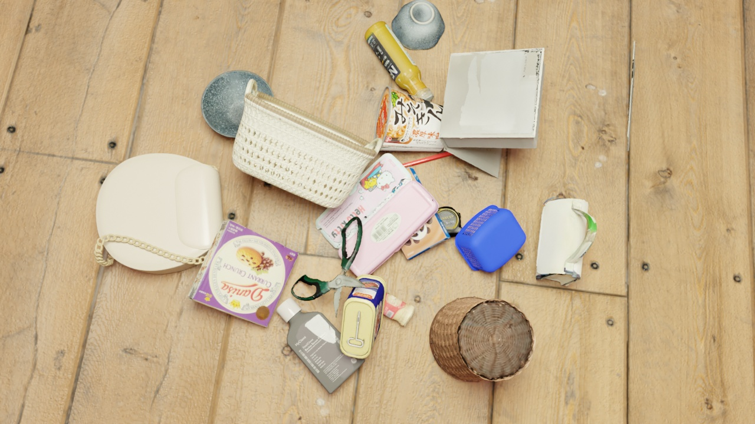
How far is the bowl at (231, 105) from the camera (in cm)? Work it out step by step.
Endpoints: (258, 75), (210, 127)
Real size ≈ 13.7 cm
Apparent size = √((258 - 210)² + (127 - 75)²) = 71 px
Focal length ≈ 540 px
Distance = focal length × real size / apparent size = 540 × 13.7 / 71 = 104.2 cm
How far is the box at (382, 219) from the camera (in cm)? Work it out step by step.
Endpoints: (339, 256), (416, 181)
Real size ≈ 19.5 cm
Apparent size = √((416 - 339)² + (256 - 181)²) = 107 px
Distance = focal length × real size / apparent size = 540 × 19.5 / 107 = 98.4 cm
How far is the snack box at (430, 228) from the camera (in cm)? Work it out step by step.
Endpoints: (407, 168), (446, 240)
Real size ≈ 15.3 cm
Apparent size = √((446 - 407)² + (240 - 168)²) = 82 px
Distance = focal length × real size / apparent size = 540 × 15.3 / 82 = 100.8 cm
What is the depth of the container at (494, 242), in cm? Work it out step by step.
Endpoints: (464, 259), (516, 218)
Real size ≈ 12.0 cm
Apparent size = √((516 - 464)² + (259 - 218)²) = 66 px
Distance = focal length × real size / apparent size = 540 × 12.0 / 66 = 98.2 cm
